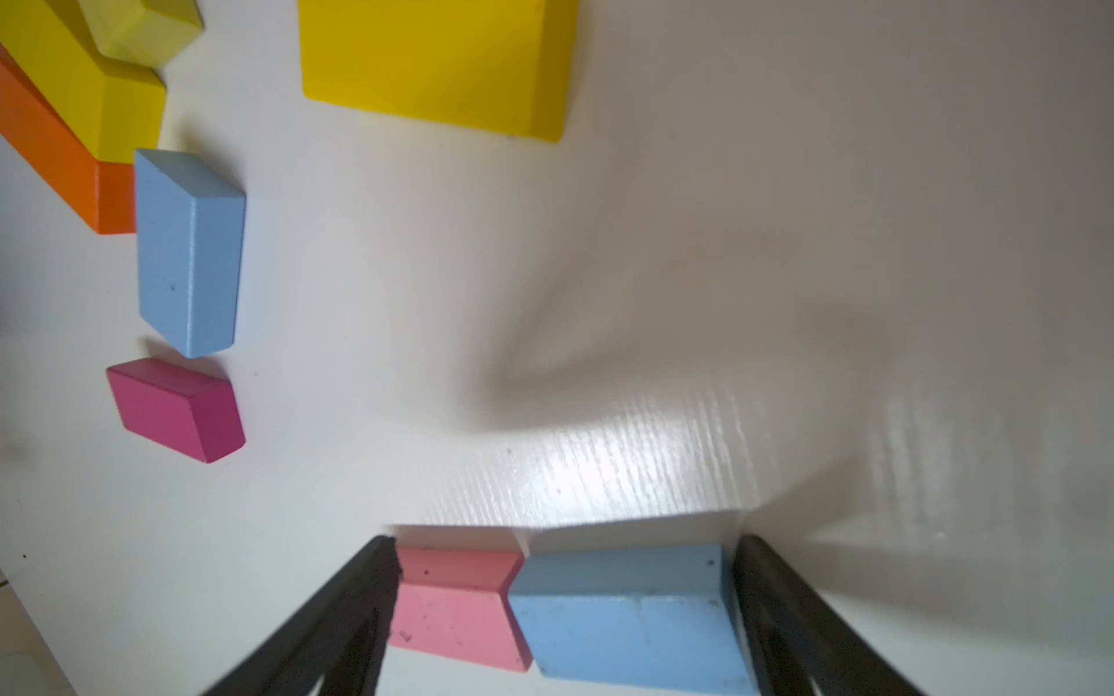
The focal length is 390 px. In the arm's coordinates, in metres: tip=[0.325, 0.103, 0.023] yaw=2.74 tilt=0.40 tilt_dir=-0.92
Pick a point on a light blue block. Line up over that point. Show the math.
Light blue block: pixel (628, 626)
Where the gripper would land: (583, 519)
Error right in the image ≈ 0.016 m
Error up in the image ≈ -0.015 m
Image right, in the arm's axes = (cos(yaw), sin(yaw)) = (cos(2.74), sin(2.74)) = (-0.920, 0.391)
Image up, in the arm's axes = (-sin(yaw), cos(yaw)) = (-0.391, -0.920)
Move = error right × image right + error up × image up = 0.016 × (-0.920, 0.391) + (-0.015) × (-0.391, -0.920) = (-0.009, 0.020) m
Goal = tip + move = (0.325, 0.103) + (-0.009, 0.020) = (0.316, 0.123) m
Distance to move = √((-0.009)² + 0.020²) = 0.022 m
Lined up to begin with (within 0.02 m)? 0.022 ≥ 0.02, so no
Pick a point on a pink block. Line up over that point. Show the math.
Pink block: pixel (458, 616)
Where the gripper would land: (583, 519)
Error right in the image ≈ -0.035 m
Error up in the image ≈ -0.031 m
Image right, in the arm's axes = (cos(yaw), sin(yaw)) = (cos(2.74), sin(2.74)) = (-0.920, 0.391)
Image up, in the arm's axes = (-sin(yaw), cos(yaw)) = (-0.391, -0.920)
Move = error right × image right + error up × image up = -0.035 × (-0.920, 0.391) + (-0.031) × (-0.391, -0.920) = (0.044, 0.015) m
Goal = tip + move = (0.325, 0.103) + (0.044, 0.015) = (0.369, 0.118) m
Distance to move = √(0.044² + 0.015²) = 0.046 m
Lined up to begin with (within 0.02 m)? 0.046 ≥ 0.02, so no
